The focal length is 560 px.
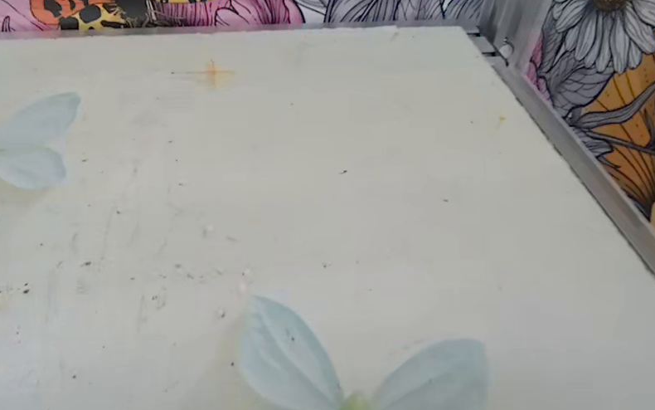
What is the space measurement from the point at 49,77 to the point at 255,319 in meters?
0.205

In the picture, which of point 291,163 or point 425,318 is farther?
point 291,163

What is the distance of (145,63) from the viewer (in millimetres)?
350

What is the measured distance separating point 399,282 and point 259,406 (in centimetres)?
8.3

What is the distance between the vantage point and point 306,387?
0.221 meters

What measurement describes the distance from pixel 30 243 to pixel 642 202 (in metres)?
0.365

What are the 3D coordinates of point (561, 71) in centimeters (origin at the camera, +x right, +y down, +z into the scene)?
(17.7, -9.6, 43.6)

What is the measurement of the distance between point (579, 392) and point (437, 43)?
24.8cm

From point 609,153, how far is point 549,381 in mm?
220

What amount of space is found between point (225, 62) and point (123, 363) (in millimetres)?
204

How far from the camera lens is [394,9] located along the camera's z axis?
0.456m

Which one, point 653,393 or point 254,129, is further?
point 254,129

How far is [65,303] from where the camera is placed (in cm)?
23.1

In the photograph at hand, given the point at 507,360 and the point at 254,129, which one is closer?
the point at 507,360

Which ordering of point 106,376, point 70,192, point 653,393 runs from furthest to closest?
point 70,192 → point 653,393 → point 106,376

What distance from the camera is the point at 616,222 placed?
0.305 meters

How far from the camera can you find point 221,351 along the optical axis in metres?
0.226

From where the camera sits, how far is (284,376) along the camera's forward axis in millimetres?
223

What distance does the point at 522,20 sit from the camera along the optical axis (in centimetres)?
45.3

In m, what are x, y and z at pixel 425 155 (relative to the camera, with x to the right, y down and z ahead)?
(0.054, -0.027, 0.321)

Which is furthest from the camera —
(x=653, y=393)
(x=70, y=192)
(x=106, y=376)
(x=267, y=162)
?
(x=267, y=162)

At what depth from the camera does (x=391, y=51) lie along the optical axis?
38.9cm

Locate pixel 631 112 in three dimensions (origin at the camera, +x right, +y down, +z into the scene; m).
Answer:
(0.198, -0.058, 0.380)
